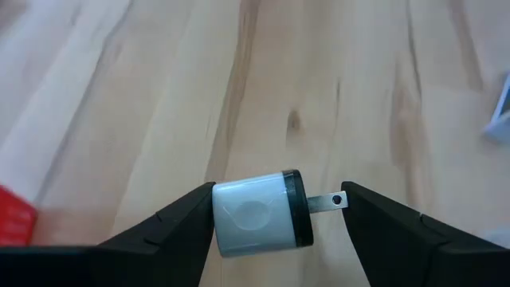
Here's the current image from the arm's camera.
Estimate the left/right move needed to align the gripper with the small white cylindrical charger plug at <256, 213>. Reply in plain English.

The lateral offset of the small white cylindrical charger plug at <256, 213> from the gripper fingertips is 0.010m left.

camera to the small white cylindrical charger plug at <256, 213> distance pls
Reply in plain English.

The distance between the camera and the small white cylindrical charger plug at <256, 213> comes out to 0.091m.

